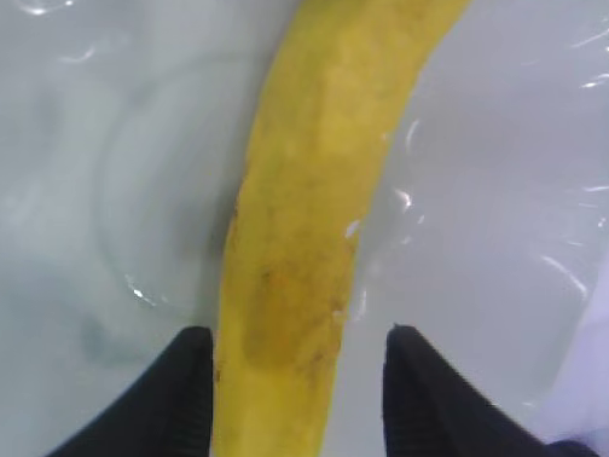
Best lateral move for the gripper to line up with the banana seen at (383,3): right.
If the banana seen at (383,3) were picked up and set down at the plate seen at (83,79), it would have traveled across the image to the left.
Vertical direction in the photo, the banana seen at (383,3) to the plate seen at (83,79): down.
